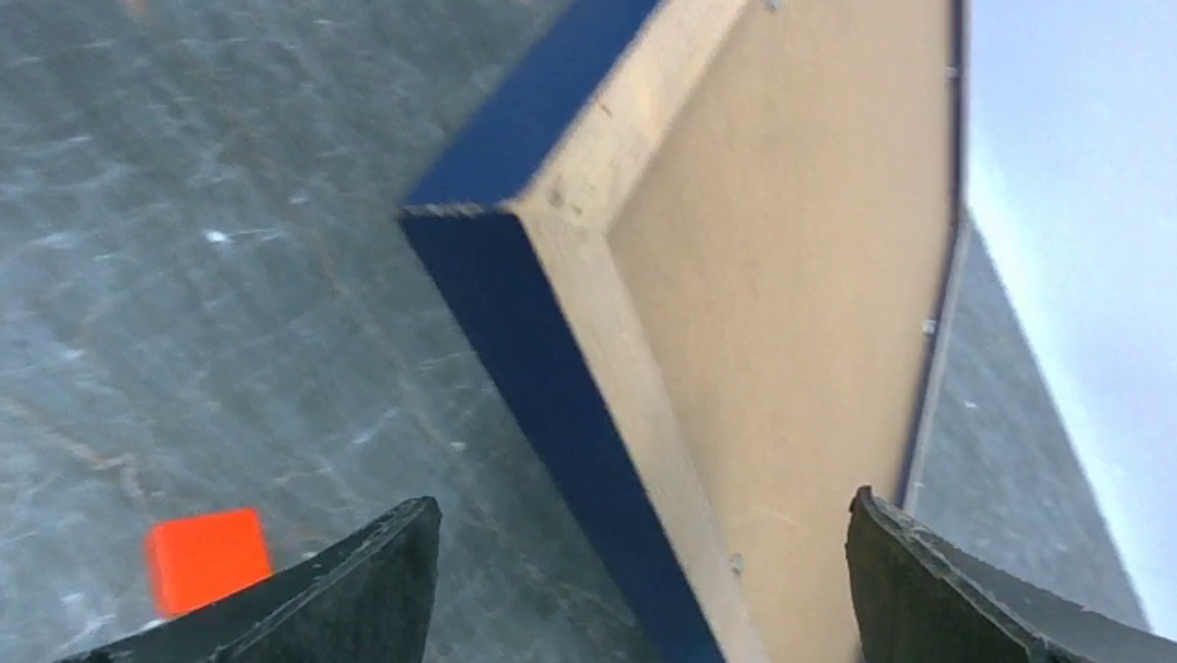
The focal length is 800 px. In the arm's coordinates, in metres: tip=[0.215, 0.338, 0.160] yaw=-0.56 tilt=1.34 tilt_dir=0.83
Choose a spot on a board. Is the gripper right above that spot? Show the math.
Board: pixel (706, 319)
Spot straight below the gripper: (642, 513)
Gap right in the picture ≈ 0.018 m
Gap up in the picture ≈ 0.049 m
Picture right, in the arm's axes = (cos(yaw), sin(yaw)) = (cos(-0.56), sin(-0.56)) = (0.847, -0.531)
Picture up, in the arm's axes = (-sin(yaw), cos(yaw)) = (0.531, 0.847)
Move = gap right * picture right + gap up * picture up = 0.018 * (0.847, -0.531) + 0.049 * (0.531, 0.847) = (0.041, 0.032) m
Goal = tip + move = (0.215, 0.338) + (0.041, 0.032) = (0.256, 0.370) m
Distance to move = sqrt(0.041^2 + 0.032^2) = 0.052 m
Lined up (within 0.02 m)? 0.052 >= 0.02, so no
